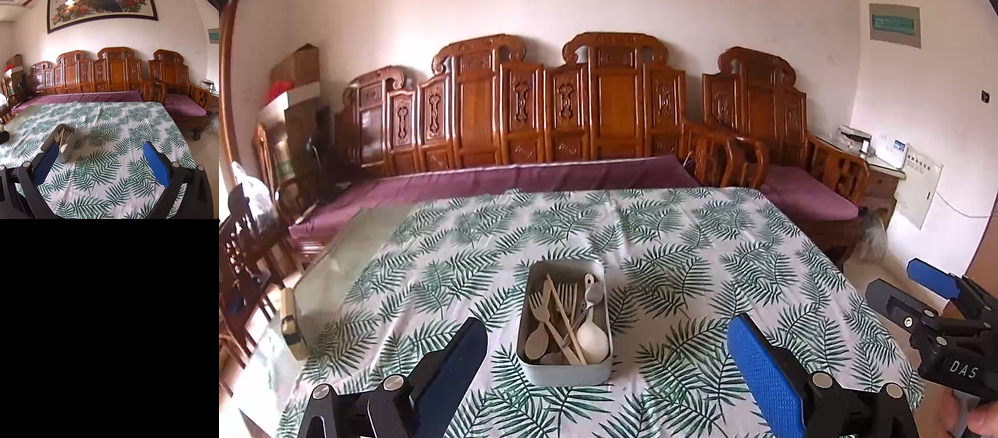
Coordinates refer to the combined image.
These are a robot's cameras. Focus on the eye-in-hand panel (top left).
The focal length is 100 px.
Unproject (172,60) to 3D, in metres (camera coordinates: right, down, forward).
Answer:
(0.952, -0.741, 1.211)

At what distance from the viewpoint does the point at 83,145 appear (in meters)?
0.45

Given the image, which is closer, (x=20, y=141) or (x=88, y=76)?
(x=20, y=141)

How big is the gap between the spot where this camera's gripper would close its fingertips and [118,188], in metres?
0.26

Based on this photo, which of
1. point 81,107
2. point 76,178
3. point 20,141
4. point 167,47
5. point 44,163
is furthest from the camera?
point 167,47

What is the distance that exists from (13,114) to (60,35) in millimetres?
1561

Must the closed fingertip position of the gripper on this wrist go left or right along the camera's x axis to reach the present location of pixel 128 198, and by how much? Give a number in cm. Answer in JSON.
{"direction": "right", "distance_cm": 7.4}

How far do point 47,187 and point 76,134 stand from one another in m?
0.29

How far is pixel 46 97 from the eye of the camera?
4.837ft

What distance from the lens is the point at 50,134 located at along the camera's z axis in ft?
1.43

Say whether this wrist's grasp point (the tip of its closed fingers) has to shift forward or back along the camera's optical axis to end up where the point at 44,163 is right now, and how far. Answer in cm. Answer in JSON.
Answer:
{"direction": "back", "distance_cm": 5.6}

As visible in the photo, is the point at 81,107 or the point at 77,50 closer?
the point at 81,107

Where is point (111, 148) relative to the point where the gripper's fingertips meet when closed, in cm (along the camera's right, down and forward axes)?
(1.9, 12.8, 29.8)

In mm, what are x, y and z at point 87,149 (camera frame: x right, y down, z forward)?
(-94, 175, 426)

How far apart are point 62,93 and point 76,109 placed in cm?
97.7

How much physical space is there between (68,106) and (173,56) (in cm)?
156.6

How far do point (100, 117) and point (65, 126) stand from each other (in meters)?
0.23

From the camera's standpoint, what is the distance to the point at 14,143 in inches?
16.20

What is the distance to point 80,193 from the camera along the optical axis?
0.24m

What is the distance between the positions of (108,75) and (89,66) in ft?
1.02

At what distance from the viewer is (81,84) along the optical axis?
1491 mm

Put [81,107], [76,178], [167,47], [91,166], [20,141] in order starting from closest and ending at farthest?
[76,178], [91,166], [20,141], [81,107], [167,47]

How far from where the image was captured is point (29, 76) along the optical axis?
156.7 centimetres

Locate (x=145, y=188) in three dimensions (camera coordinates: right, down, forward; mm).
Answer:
(125, 254, 252)

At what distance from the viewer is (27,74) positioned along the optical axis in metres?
1.59

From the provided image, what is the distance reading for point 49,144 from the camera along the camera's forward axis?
0.41 meters

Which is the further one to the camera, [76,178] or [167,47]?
[167,47]
